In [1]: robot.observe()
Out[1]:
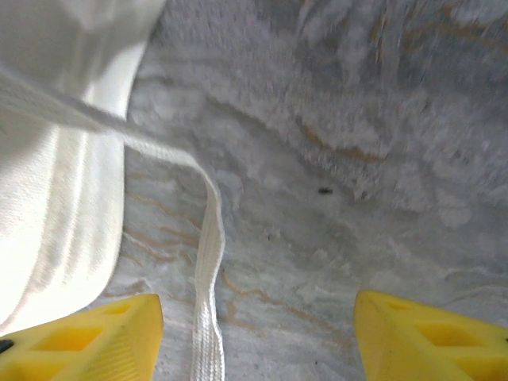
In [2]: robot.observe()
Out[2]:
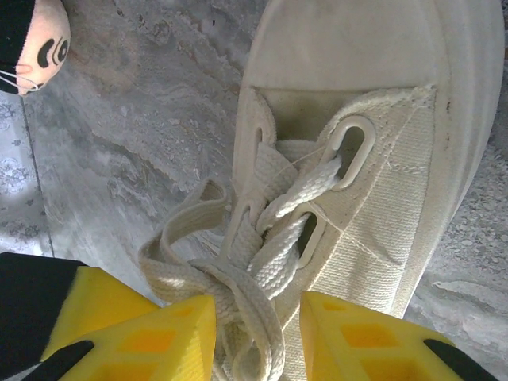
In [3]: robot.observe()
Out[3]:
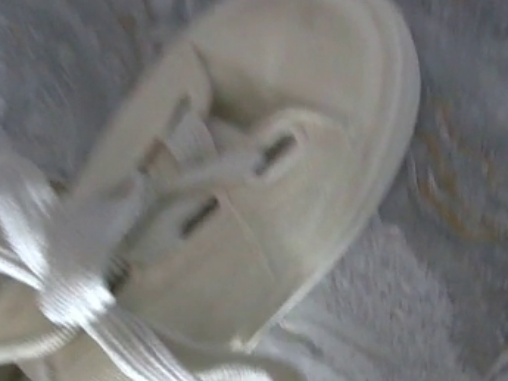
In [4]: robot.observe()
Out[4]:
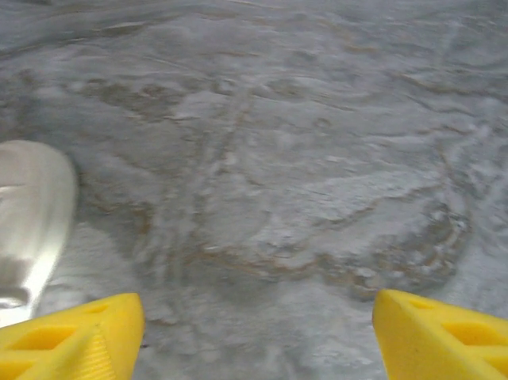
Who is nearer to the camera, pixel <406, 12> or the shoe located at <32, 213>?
the shoe located at <32, 213>
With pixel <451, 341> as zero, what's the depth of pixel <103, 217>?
~213 mm
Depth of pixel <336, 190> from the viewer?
~255 mm
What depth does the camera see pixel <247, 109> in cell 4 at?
~295 mm
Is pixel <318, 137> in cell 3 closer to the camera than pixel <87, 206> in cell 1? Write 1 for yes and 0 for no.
0
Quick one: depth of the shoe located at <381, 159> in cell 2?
~90 mm
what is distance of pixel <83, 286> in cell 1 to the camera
~133 mm
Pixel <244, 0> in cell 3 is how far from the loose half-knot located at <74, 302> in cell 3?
~111 mm
